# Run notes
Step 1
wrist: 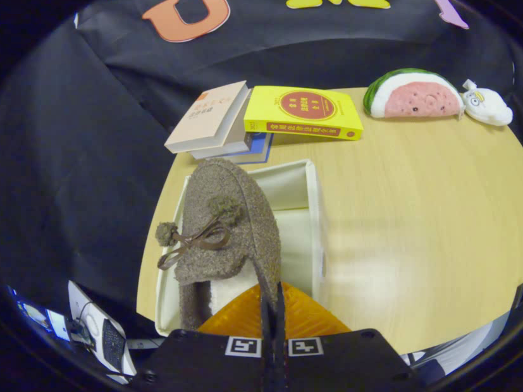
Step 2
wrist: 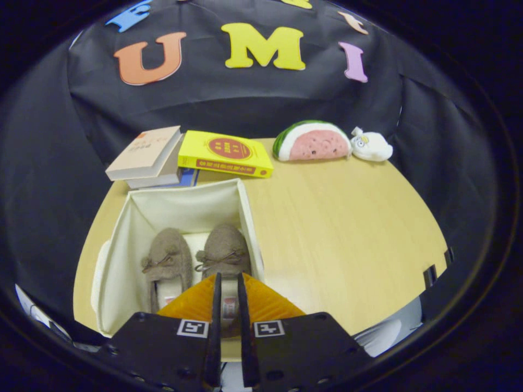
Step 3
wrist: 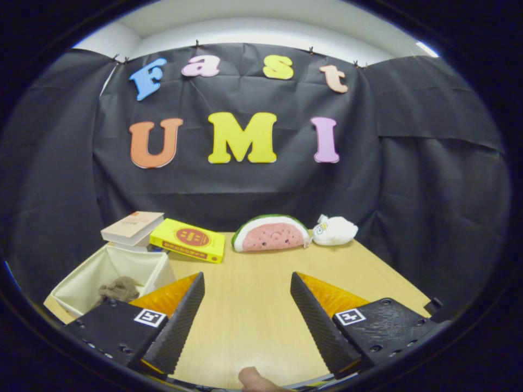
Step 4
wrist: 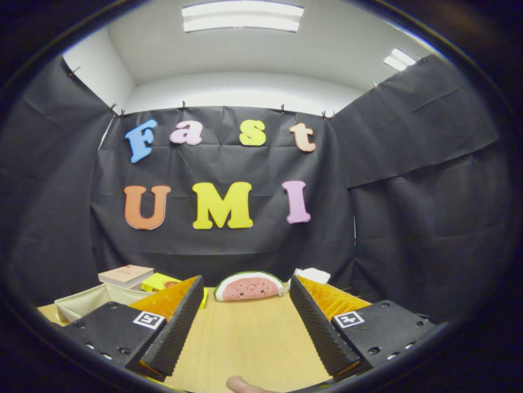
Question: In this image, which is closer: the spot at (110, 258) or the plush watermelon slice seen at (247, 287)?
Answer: the plush watermelon slice seen at (247, 287)

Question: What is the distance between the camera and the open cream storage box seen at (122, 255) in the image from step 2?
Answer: 0.168m

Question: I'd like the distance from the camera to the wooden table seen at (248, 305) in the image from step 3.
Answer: 0.354m

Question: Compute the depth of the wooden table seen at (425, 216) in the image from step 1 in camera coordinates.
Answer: 0.280m

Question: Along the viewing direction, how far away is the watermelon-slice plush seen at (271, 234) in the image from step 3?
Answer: 0.626m

